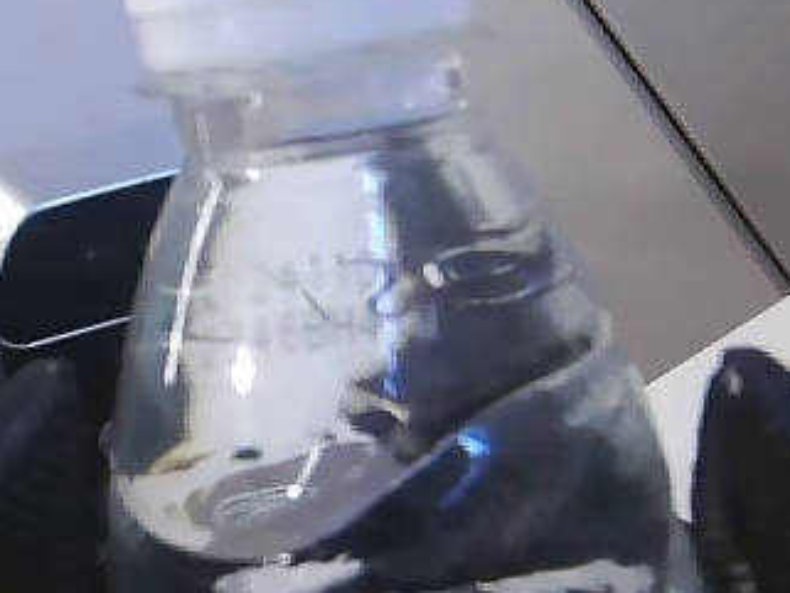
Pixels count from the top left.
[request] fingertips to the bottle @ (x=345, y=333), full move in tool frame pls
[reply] It needs 0.4 cm to the left, 1.7 cm up and 1.6 cm back.
